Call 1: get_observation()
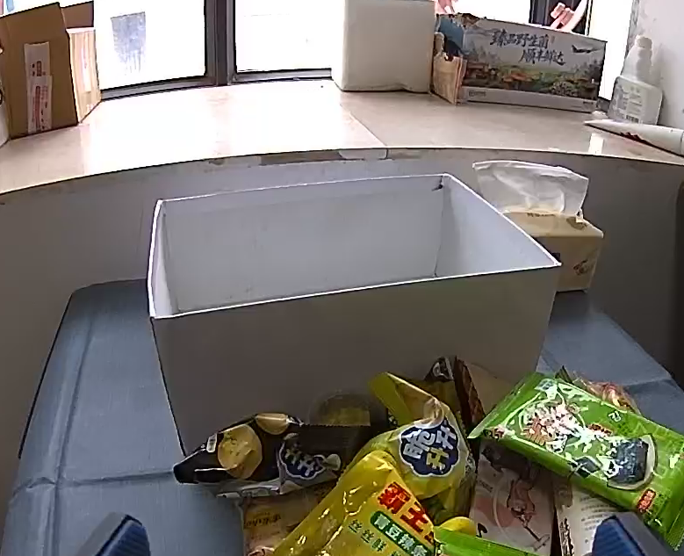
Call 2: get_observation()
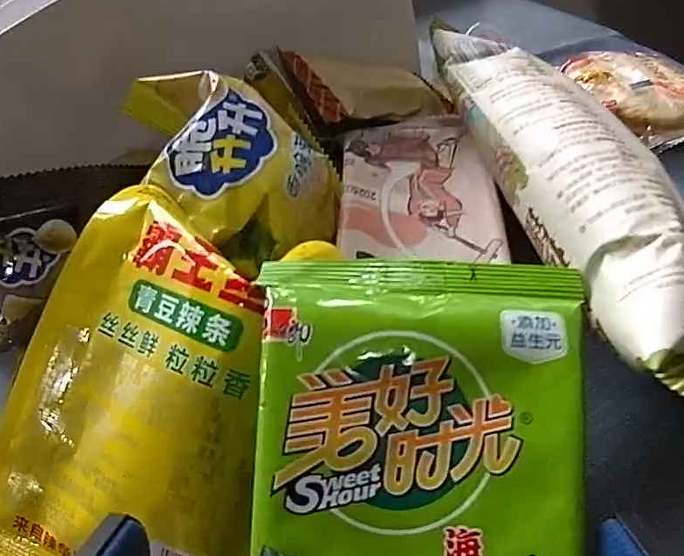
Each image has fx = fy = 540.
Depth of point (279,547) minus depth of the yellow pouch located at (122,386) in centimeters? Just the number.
-4
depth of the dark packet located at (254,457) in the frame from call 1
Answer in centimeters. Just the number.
29
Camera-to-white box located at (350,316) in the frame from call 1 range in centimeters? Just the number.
34
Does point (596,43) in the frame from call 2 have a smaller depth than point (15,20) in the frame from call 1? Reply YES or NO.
YES
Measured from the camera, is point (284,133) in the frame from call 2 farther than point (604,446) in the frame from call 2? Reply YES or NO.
YES
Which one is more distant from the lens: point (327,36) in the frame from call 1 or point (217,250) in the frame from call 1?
point (327,36) in the frame from call 1
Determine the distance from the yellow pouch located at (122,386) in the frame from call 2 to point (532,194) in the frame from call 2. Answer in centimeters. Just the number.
13
